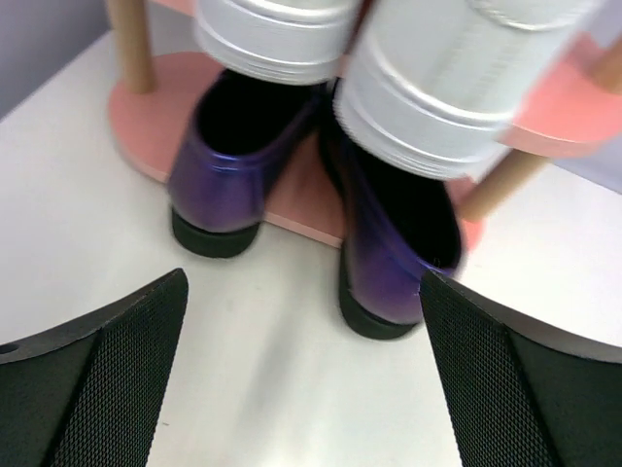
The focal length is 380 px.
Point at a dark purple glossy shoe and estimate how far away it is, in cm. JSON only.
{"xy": [249, 122], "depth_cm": 27.8}
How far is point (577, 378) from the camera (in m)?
0.06
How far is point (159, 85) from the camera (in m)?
0.37
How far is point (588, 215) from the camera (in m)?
0.49
